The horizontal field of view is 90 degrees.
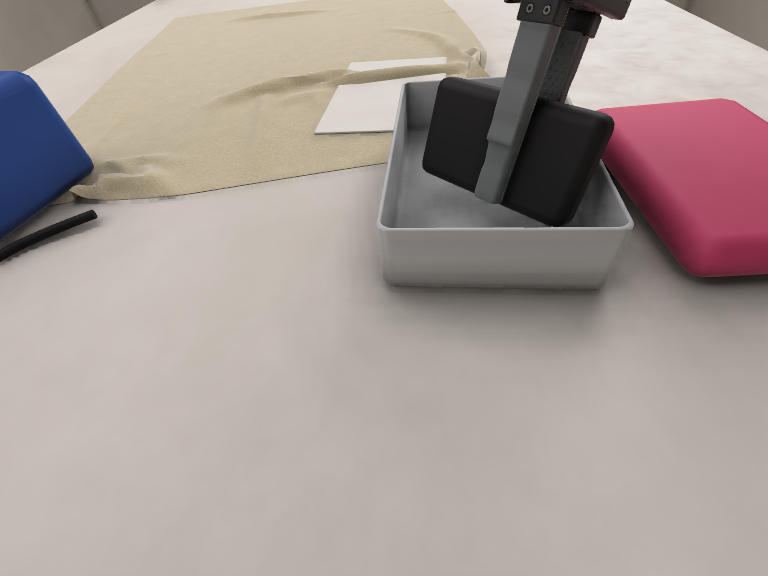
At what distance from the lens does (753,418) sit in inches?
7.09

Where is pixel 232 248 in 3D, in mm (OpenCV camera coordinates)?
(-118, -31, 300)

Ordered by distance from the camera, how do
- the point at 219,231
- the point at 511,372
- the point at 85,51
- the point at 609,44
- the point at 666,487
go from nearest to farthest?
the point at 666,487, the point at 511,372, the point at 219,231, the point at 609,44, the point at 85,51

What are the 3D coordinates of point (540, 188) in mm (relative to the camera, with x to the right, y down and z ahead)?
(96, -61, 237)

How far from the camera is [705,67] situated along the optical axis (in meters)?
0.45

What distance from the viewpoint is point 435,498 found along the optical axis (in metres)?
0.17

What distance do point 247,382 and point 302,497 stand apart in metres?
0.07

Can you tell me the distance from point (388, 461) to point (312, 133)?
0.36 metres

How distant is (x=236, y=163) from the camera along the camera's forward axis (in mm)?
392

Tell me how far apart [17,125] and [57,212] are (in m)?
0.07

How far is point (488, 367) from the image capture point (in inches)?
8.28

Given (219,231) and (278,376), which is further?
(219,231)

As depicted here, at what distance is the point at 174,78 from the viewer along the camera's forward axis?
59.6 centimetres

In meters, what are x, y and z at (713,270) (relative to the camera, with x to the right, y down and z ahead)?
(0.192, -0.010, 0.224)

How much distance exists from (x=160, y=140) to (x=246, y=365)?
0.36 meters

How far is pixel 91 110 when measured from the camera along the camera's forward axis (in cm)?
53.3

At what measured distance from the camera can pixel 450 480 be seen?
0.17 meters

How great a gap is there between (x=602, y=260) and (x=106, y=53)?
942mm

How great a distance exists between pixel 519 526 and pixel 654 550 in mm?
50

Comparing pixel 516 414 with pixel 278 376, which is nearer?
pixel 516 414

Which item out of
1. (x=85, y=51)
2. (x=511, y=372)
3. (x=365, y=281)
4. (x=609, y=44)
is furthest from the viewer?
(x=85, y=51)

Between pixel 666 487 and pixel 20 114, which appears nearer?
pixel 666 487

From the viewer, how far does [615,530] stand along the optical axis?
15.6 cm
